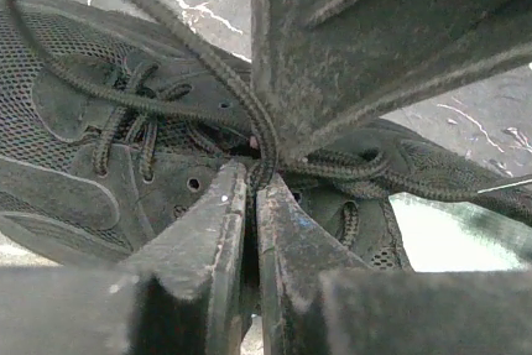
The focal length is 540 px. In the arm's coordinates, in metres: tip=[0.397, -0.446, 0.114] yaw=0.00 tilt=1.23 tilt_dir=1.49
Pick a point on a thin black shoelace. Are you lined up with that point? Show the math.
Thin black shoelace: at (361, 175)
Going straight down, the gripper lands at: (250, 176)
Offset right in the picture ≈ 0.028 m
Offset up in the picture ≈ 0.000 m
Picture right, in the arm's axes = (cos(yaw), sin(yaw)) = (cos(0.00), sin(0.00)) = (1.000, 0.000)
Picture up, in the arm's axes = (-sin(yaw), cos(yaw)) = (0.000, 1.000)
Move = offset right × picture right + offset up × picture up = 0.028 × (1.000, 0.000) + 0.000 × (0.000, 1.000) = (0.028, 0.000) m
Target = tip + move = (0.397, -0.446) + (0.028, 0.000) = (0.425, -0.446) m
Distance to move = √(0.028² + 0.000²) = 0.028 m
Lined up (within 0.02 m)? 0.028 ≥ 0.02, so no
